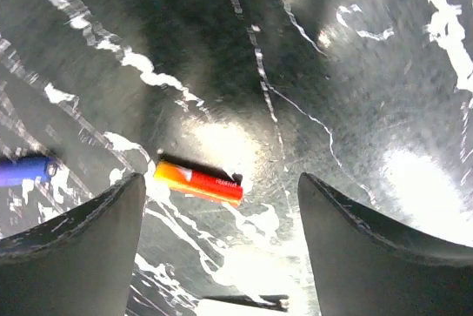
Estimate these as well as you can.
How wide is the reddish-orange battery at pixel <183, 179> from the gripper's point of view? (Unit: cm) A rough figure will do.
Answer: About 1 centimetre.
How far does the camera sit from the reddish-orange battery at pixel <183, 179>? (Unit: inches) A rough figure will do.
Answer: About 6 inches.
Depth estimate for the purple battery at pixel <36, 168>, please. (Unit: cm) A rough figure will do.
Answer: About 16 centimetres.
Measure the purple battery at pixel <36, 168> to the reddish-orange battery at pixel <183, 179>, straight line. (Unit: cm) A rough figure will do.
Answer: About 7 centimetres.
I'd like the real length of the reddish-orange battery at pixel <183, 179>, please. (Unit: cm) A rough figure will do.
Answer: About 4 centimetres.
